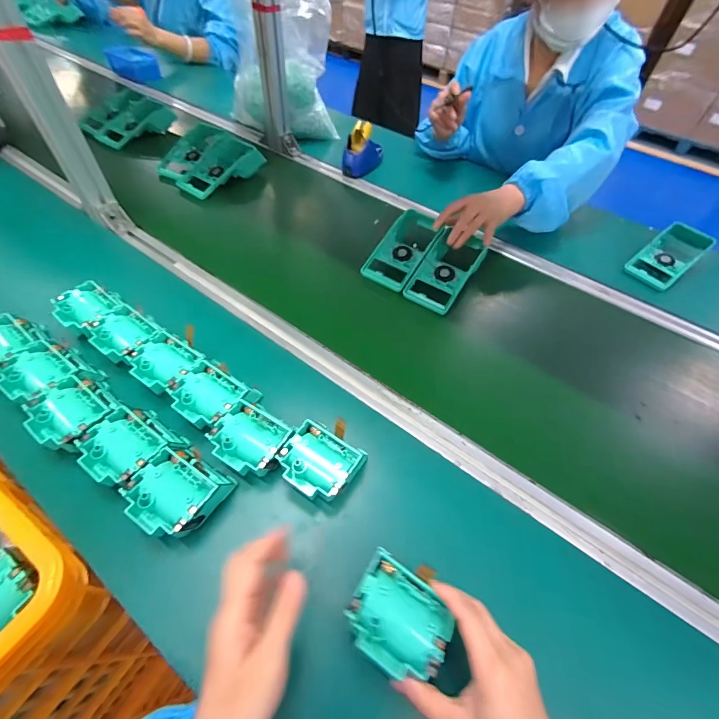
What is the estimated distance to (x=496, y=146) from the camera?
0.89 m

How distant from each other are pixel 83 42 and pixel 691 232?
2.16 metres

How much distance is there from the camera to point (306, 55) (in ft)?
2.61

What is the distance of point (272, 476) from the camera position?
0.39 meters

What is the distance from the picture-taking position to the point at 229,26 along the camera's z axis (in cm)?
124.2

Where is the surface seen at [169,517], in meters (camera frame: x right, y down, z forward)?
(-0.178, 0.148, 0.336)

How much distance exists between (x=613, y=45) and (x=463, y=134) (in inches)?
12.40

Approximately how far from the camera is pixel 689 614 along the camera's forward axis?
340 millimetres

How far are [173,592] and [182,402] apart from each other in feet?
0.60

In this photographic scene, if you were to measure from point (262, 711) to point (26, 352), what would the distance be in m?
0.46

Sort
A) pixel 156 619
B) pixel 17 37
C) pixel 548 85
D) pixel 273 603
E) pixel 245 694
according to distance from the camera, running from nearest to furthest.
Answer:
pixel 245 694, pixel 273 603, pixel 156 619, pixel 17 37, pixel 548 85

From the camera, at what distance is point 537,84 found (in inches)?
30.20

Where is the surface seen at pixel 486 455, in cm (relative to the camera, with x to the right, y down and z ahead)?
(15.5, 11.7, 43.1)

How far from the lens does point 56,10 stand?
4.544 ft

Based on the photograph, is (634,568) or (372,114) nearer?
(634,568)

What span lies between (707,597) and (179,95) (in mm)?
1654

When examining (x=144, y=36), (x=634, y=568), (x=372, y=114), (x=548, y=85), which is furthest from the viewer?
(x=372, y=114)

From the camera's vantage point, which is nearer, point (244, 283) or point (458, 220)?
point (458, 220)

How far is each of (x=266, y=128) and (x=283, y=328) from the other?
0.62 meters

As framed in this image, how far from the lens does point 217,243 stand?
850 millimetres

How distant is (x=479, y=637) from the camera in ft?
0.83

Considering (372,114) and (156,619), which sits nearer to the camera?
(156,619)

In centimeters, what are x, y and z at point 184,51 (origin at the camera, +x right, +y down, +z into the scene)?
(-58.0, -101.7, 119.0)
